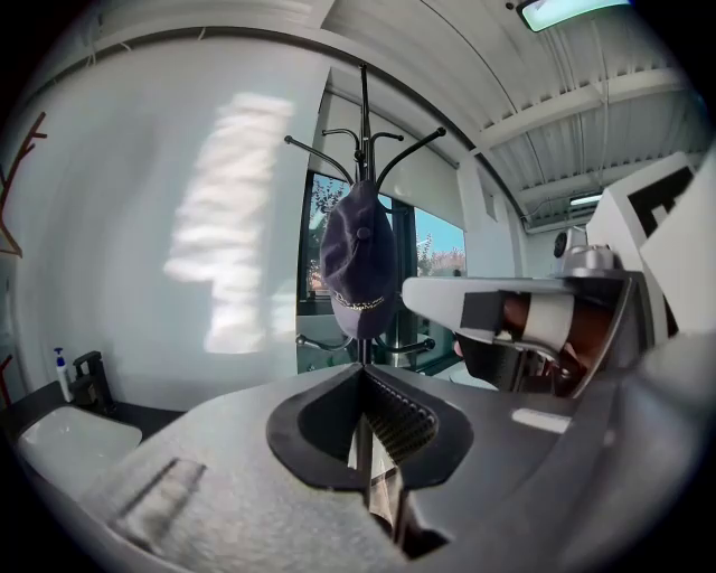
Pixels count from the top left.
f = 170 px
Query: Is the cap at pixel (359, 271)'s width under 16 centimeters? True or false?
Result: true
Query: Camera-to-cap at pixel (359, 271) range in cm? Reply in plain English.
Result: It's 21.0 centimeters away.
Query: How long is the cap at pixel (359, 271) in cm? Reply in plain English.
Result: 26.6 centimeters.
